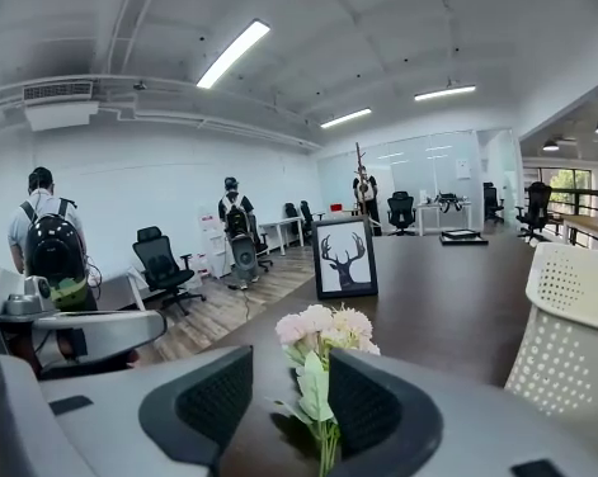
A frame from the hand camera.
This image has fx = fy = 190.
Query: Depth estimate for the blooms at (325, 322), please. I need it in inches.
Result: Looks like 9.0 inches.
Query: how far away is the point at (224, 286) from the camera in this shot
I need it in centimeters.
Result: It's roughly 289.5 centimeters from the lens.
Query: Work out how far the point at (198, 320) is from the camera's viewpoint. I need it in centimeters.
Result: Roughly 190.5 centimeters from the viewpoint.
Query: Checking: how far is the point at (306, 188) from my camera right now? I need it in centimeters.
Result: 580.6 centimeters, roughly.
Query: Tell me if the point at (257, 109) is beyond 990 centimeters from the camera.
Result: Nope
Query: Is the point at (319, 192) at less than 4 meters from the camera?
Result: Nope
